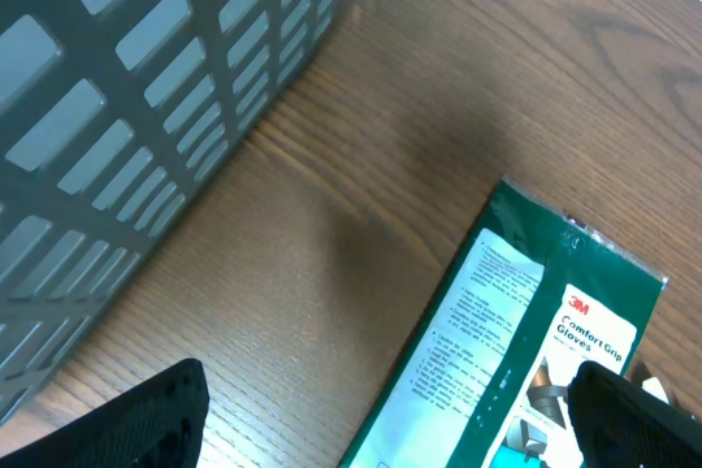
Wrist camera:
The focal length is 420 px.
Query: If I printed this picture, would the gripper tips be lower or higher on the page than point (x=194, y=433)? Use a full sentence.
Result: The gripper tips are higher in the picture.
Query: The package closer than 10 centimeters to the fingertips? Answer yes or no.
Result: no
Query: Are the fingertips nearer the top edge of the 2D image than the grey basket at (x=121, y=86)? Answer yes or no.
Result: No.
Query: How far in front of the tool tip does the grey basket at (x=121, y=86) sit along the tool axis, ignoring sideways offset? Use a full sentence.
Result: Only counting the approach direction, the grey basket is forward of the fingertip plane by 5.2 centimeters.
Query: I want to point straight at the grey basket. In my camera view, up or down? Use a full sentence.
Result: Pointing the TCP at the grey basket means moving it in the image up.
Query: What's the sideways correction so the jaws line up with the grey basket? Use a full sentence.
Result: The side-to-side move that centers the gripper on the grey basket is 7.3 centimeters left.
